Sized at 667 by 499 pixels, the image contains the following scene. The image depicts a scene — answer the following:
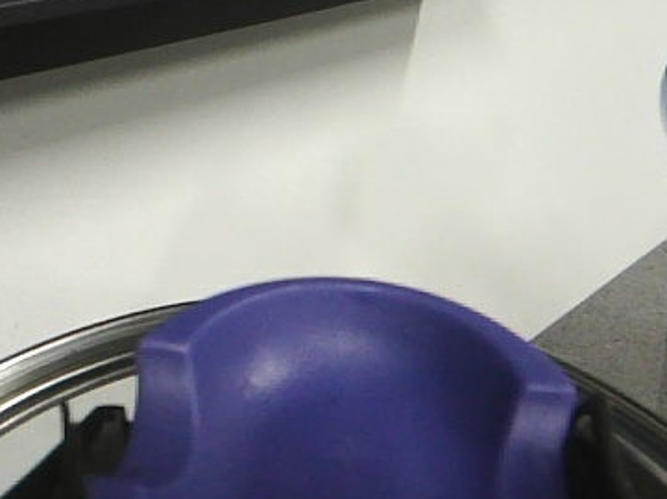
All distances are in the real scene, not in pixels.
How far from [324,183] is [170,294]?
10.6 cm

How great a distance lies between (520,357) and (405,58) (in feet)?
1.30

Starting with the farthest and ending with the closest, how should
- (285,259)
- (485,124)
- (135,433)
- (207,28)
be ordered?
(485,124) > (285,259) > (207,28) > (135,433)

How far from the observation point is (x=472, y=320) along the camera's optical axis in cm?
12.5

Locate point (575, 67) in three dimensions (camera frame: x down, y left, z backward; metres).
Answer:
(-0.128, -0.170, -0.635)

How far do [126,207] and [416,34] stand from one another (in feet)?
0.66

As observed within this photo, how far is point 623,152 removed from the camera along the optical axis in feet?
2.41

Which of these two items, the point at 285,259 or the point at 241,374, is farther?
the point at 285,259

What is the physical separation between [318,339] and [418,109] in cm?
40.5

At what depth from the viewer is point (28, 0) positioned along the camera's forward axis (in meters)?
0.26

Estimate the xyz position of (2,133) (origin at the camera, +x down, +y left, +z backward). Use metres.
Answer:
(-0.042, 0.120, -0.334)

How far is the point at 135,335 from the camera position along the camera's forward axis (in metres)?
0.20

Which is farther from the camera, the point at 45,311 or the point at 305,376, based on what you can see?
the point at 45,311

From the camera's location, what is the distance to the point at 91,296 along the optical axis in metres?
0.38

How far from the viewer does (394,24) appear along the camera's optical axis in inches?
18.91

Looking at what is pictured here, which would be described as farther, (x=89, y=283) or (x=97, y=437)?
(x=89, y=283)

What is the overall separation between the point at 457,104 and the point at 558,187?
0.16 m

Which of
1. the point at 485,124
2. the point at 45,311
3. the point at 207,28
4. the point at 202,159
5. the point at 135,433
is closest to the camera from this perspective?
the point at 135,433

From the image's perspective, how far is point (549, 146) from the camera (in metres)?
0.64

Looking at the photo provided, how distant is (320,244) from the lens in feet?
1.59

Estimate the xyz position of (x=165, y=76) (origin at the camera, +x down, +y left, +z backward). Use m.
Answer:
(-0.073, 0.071, -0.381)

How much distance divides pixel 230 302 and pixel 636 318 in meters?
0.66

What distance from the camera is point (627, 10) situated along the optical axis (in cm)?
66.6
